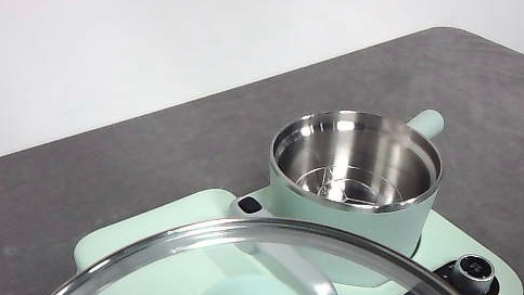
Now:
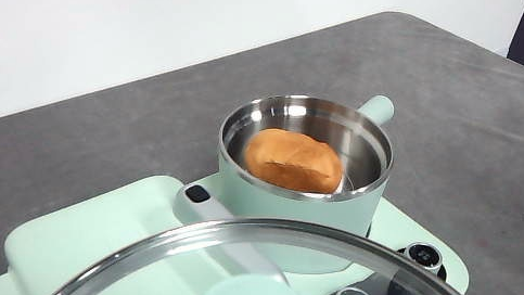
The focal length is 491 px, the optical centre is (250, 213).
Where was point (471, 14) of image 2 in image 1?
out of view
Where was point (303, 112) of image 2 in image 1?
[351, 126]
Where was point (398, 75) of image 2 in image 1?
[449, 89]
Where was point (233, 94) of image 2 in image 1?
[284, 112]
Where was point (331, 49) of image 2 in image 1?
[380, 65]
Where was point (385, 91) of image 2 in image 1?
[436, 105]
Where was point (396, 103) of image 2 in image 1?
[447, 117]
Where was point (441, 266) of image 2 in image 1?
[493, 278]
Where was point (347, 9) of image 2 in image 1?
[396, 26]
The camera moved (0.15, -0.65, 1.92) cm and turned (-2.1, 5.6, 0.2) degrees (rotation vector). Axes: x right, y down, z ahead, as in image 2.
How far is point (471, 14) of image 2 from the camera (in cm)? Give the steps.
In image 1: out of view, so can't triangulate
Depth: about 126.1 cm
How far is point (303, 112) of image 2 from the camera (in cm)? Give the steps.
In image 1: (351, 126)
Lens distortion: small
Corrected for the turn = (351, 126) rotated by (2.1, -5.6, -0.2) degrees = (302, 108)
Disparity in y = 108 - 112 = -4 px, too small to triangulate
Depth: about 50.7 cm
